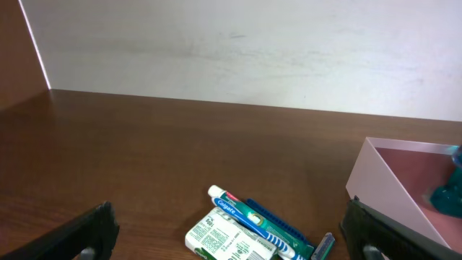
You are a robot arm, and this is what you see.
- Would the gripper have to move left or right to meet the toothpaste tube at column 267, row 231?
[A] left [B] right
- B
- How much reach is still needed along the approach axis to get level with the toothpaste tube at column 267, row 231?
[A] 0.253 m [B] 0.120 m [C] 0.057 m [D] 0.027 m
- B
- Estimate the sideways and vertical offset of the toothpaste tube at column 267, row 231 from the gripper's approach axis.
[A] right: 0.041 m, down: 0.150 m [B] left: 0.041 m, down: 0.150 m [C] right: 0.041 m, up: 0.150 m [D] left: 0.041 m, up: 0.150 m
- A
